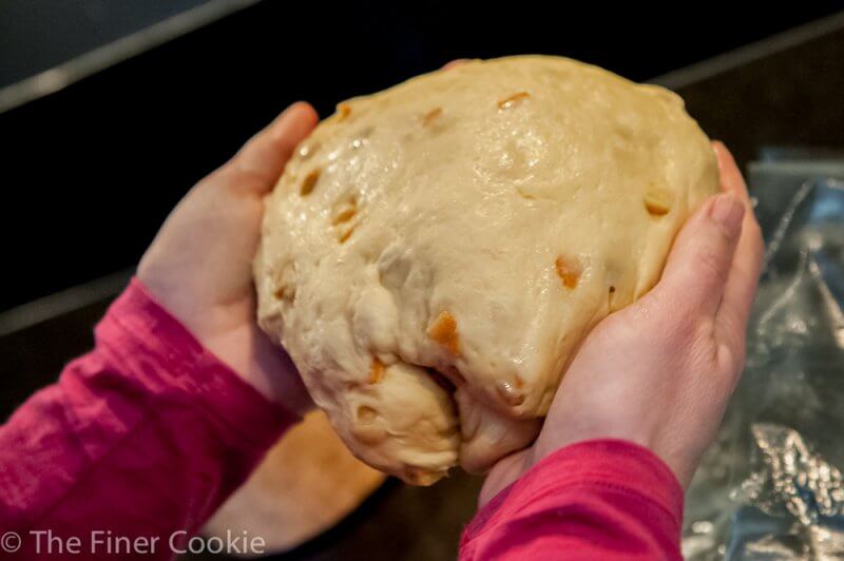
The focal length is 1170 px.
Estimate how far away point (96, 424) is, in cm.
66.9
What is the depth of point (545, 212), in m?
0.54
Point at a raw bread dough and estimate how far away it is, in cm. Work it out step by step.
Pixel: (471, 249)
Endpoints: (309, 385), (660, 88)
Size in the image = √((660 - 309)² + (385 - 88)²) = 460 px
True size ≈ 22.0 cm
Depth = focal length · true size / size in the image = 1170 · 22.0 / 460 = 56.0 cm
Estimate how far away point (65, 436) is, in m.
0.67
